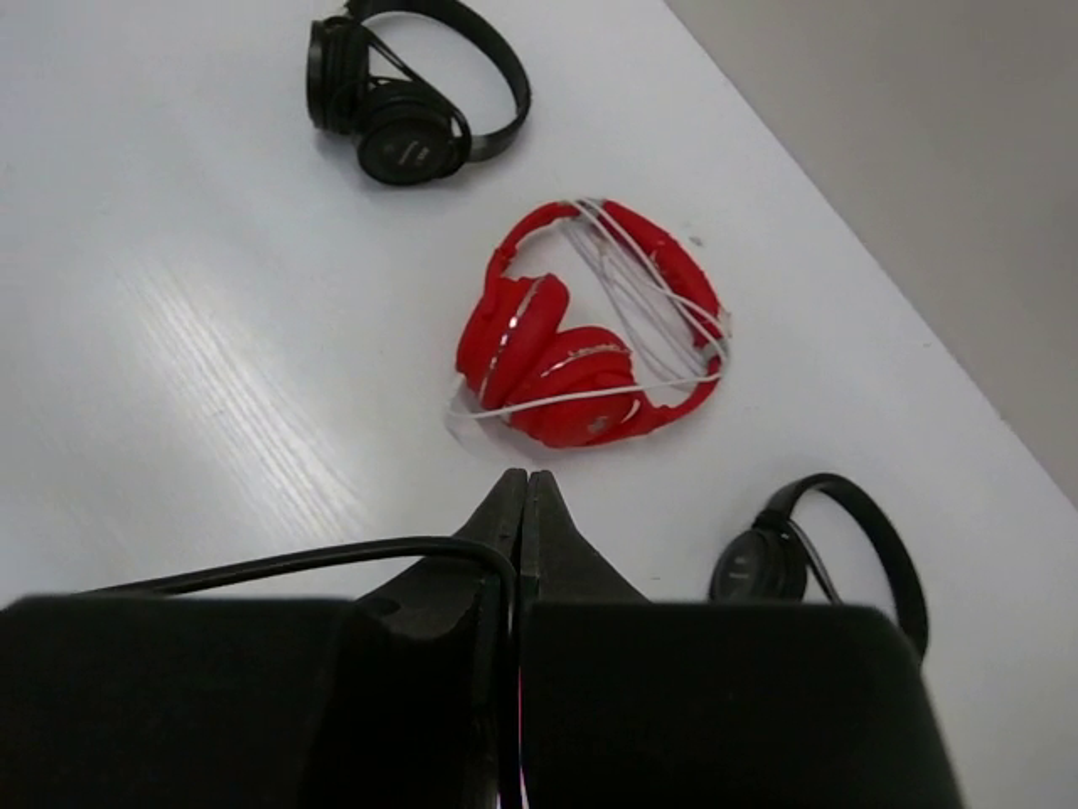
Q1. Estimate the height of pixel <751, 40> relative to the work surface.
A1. 1.6 inches

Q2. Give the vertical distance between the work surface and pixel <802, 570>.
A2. 2.4 inches

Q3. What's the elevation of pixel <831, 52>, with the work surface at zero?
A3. 3.5 inches

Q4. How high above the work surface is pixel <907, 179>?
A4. 2.8 inches

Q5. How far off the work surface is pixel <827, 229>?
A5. 0.0 inches

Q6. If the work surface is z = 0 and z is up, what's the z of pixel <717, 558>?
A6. 0.0 inches

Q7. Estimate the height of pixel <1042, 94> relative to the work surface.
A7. 7.0 inches

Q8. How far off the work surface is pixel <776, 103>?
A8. 0.9 inches

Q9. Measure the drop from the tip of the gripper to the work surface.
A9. 11.1 inches

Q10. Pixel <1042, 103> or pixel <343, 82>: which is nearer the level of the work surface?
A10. Pixel <343, 82>

